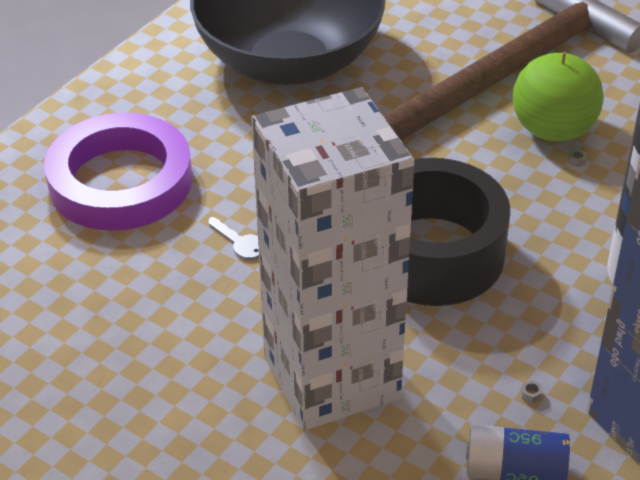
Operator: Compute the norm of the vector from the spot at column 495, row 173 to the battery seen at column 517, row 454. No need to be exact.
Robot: 12 in
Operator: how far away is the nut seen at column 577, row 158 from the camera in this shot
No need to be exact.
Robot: 42 in
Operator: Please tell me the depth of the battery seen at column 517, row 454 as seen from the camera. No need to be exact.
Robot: 33 in
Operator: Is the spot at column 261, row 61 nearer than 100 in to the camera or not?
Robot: Yes
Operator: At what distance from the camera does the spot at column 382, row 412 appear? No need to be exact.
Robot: 35 in
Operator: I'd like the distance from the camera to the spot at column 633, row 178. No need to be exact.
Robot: 36 in
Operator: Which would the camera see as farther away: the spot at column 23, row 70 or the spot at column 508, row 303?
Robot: The spot at column 23, row 70
